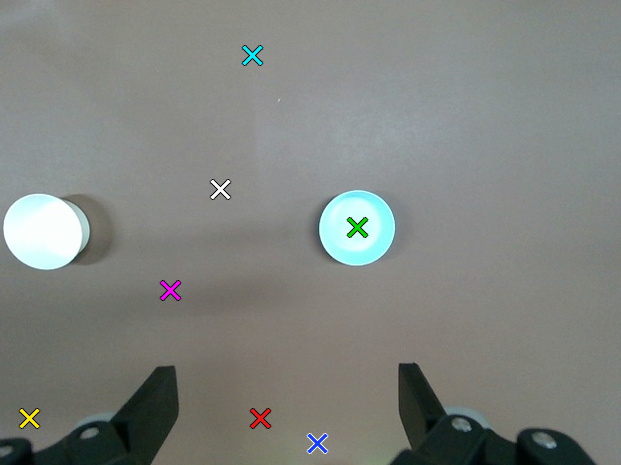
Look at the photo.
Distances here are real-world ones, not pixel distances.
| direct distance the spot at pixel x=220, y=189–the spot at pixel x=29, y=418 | 55.9 centimetres. |
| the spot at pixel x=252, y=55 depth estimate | 58.5 centimetres. |
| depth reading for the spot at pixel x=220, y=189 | 62.0 centimetres. |
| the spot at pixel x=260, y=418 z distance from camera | 69.0 centimetres. |
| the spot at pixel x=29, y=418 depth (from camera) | 68.6 centimetres. |
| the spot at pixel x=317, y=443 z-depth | 69.9 centimetres. |
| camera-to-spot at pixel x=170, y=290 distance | 64.9 centimetres. |
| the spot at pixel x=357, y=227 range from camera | 62.0 centimetres. |
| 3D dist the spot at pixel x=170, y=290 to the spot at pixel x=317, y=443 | 39.4 centimetres. |
